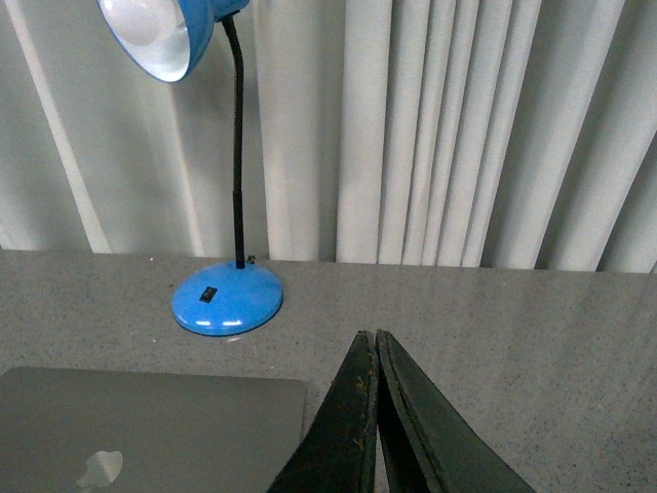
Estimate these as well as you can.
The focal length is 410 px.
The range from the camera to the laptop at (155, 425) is 0.362 m.
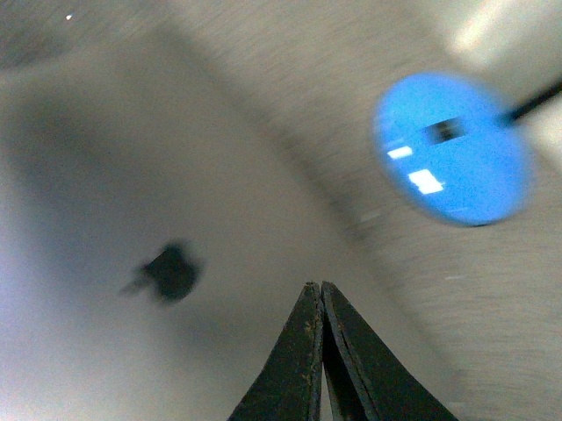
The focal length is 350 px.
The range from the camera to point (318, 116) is 0.243 m.
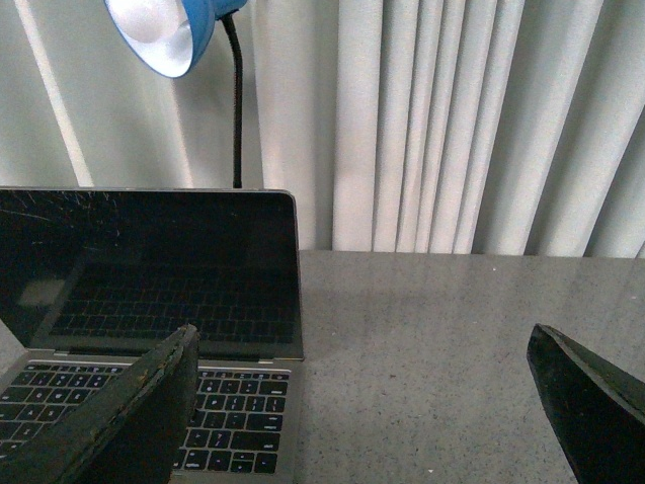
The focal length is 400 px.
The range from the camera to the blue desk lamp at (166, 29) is 0.360 m.
